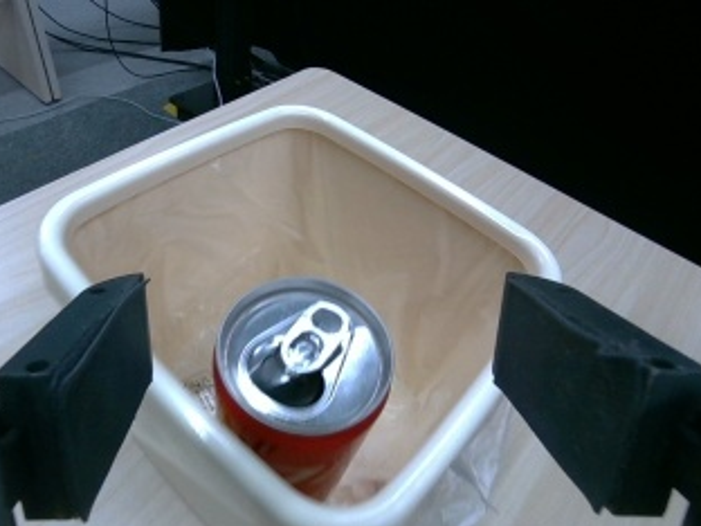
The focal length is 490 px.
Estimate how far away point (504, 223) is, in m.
0.206
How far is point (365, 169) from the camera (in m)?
0.242
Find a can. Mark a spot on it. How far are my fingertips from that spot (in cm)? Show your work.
Where the fingertips would meet: pixel (329, 302), depth ≈ 11.4 cm
Can: pixel (302, 372), depth ≈ 14.5 cm
Forward = object depth - fingertip depth = 14.5 - 11.4 = 3.1 cm
Right of the fingertips ≈ -0.5 cm
Down from the fingertips ≈ 2.3 cm
Distance = √(forward² + right² + down²) = √(3.1² + (-0.5)² + 2.3²) = 3.9 cm
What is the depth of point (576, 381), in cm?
7.5
